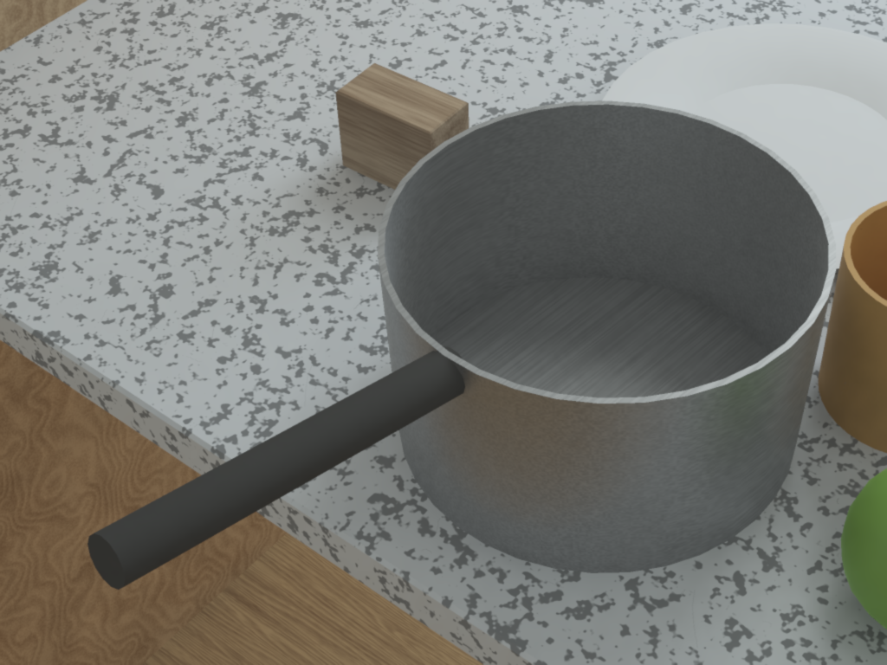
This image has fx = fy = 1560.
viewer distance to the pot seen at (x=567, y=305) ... 81.7 centimeters
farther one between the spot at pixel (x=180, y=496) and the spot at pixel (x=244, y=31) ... The spot at pixel (x=244, y=31)
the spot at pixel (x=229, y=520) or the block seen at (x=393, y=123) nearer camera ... The spot at pixel (x=229, y=520)
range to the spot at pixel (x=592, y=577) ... 69.8 centimeters
